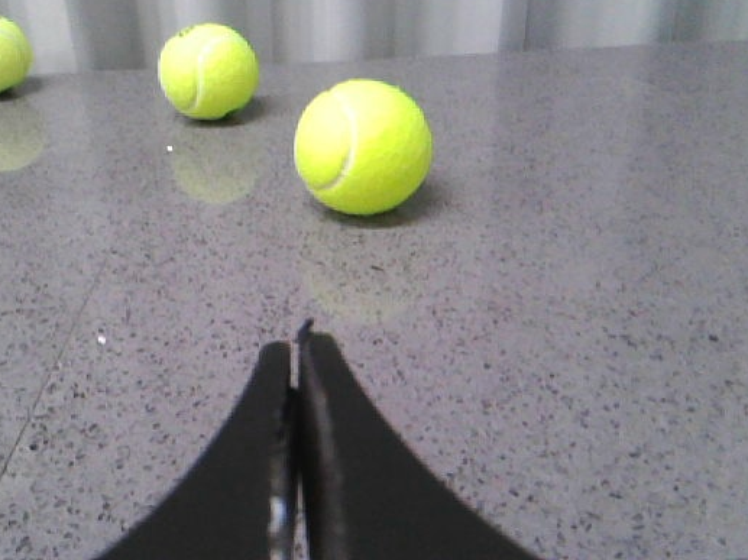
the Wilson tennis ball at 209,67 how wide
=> Around 6.3 cm across.
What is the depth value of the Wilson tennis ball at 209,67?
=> The depth is 45.2 cm.
